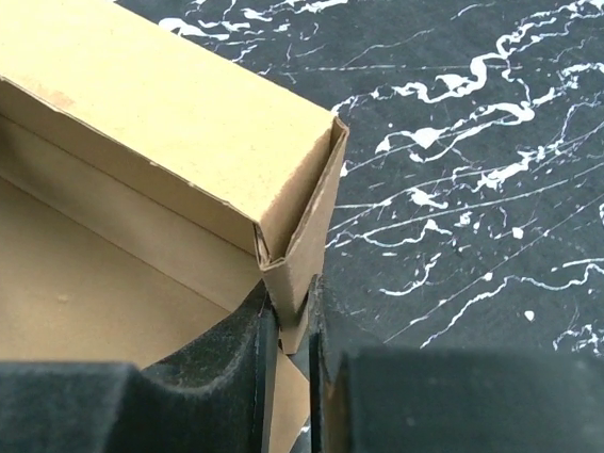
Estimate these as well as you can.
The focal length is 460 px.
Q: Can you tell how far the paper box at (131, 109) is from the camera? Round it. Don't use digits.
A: nine centimetres
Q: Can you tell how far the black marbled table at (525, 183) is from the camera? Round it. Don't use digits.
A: twenty-seven centimetres
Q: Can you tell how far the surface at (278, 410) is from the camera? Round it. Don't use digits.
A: nineteen centimetres
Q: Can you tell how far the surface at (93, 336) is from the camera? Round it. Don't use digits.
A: nineteen centimetres
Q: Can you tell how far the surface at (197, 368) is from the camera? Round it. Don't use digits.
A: seven centimetres
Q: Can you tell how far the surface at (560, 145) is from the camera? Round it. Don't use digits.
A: twenty-nine centimetres
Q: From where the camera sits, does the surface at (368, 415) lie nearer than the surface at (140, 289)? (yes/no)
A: yes
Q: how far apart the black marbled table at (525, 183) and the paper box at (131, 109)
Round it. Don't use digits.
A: twenty-five centimetres
